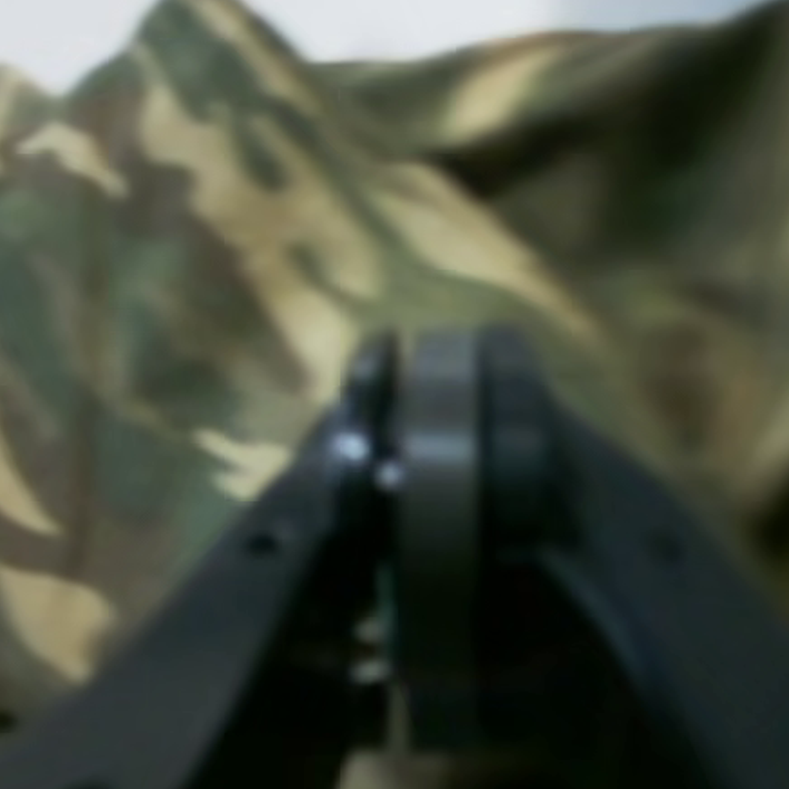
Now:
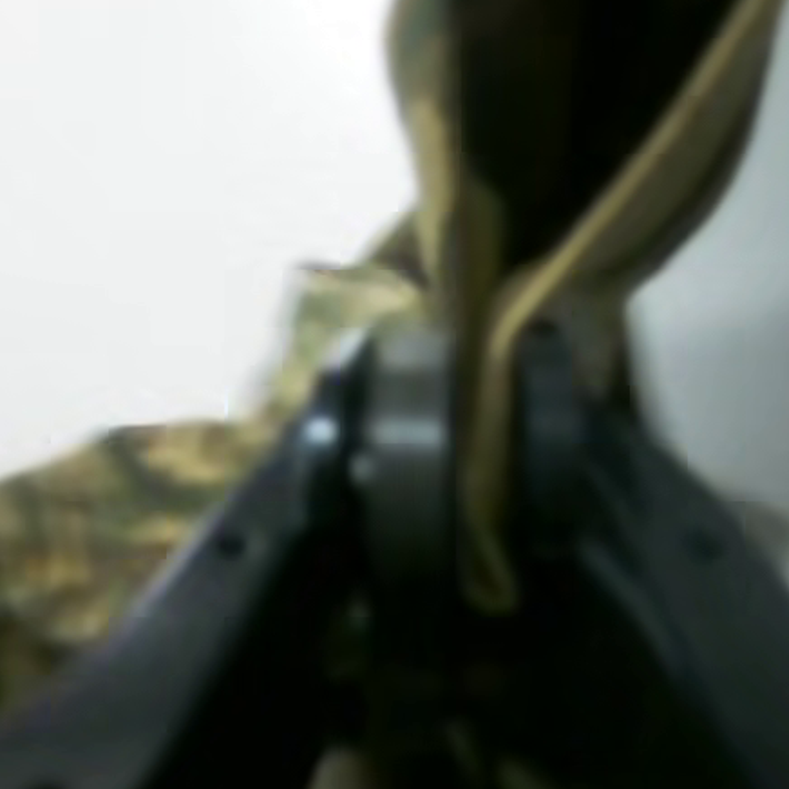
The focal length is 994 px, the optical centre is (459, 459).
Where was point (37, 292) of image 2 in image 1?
out of view
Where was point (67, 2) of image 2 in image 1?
out of view
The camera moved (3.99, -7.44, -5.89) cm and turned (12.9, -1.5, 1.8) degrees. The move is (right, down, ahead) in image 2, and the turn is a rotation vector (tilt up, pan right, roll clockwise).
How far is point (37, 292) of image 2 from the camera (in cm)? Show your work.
Same point in image 1: out of view, so can't triangulate
Depth ≈ 39.2 cm
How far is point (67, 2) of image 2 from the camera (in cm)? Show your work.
Same point in image 1: out of view, so can't triangulate
Depth ≈ 45.9 cm
